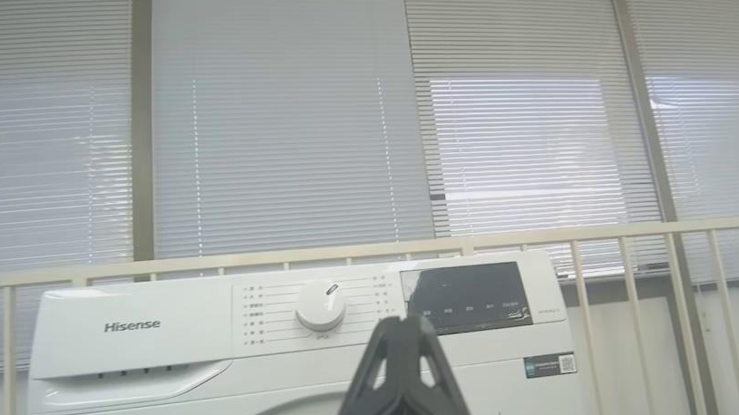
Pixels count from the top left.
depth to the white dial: 476 millimetres
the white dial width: 51 millimetres
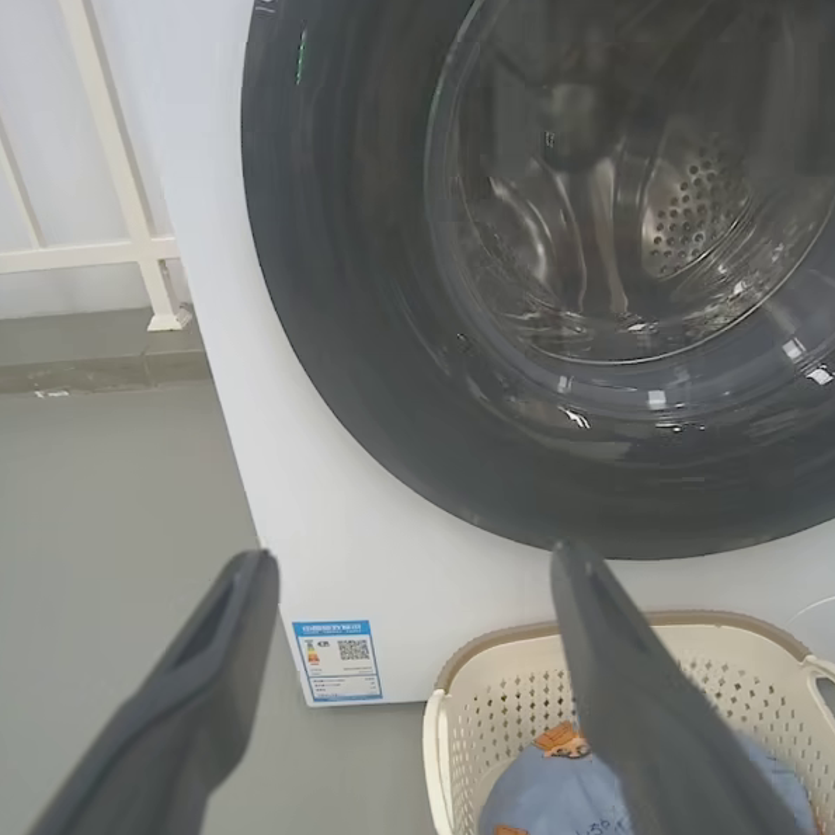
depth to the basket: 574 millimetres
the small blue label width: 65 millimetres
